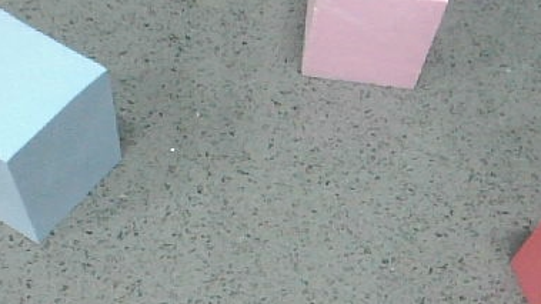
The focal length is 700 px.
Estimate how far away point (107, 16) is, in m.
0.389
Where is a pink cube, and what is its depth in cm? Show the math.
Position in the image: (374, 9)
Edge pixels: (309, 2), (441, 18)
Span in pixels = √((441 - 309)² + (18 - 2)²) = 133 px
Physical span ≈ 6.4 cm
Depth = focal length × physical span / span in pixels = 700 × 6.4 / 133 = 33.7 cm
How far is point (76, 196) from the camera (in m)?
0.322
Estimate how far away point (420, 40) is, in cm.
35.1
